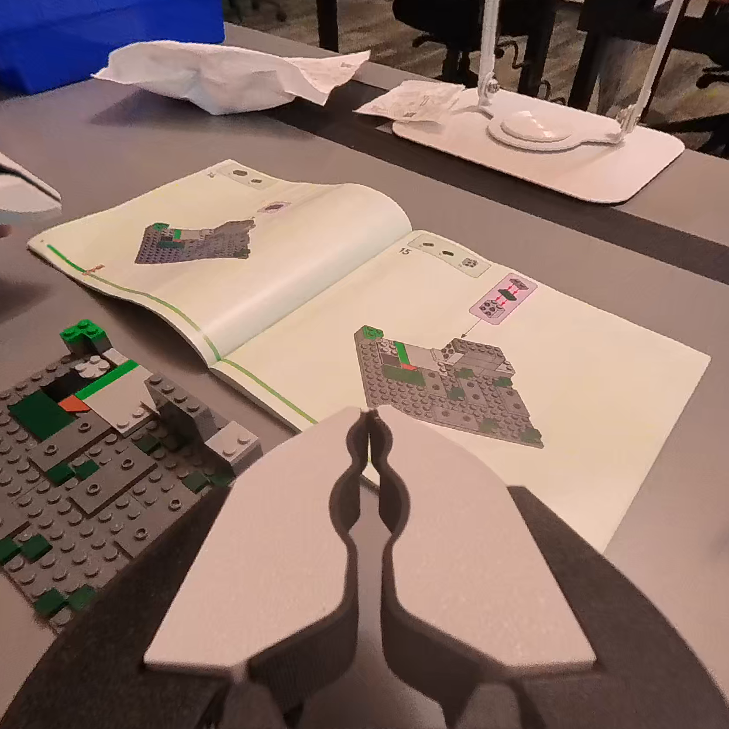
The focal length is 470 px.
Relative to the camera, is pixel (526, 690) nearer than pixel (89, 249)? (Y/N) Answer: Y.
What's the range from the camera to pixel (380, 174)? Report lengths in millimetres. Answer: 420 mm.
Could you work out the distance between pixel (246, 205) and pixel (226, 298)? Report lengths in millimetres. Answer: 142 mm.
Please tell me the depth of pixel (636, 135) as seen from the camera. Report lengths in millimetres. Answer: 466 mm.
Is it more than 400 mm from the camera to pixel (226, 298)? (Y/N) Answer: N.
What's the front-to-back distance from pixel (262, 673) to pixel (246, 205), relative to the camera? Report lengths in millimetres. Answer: 320 mm.
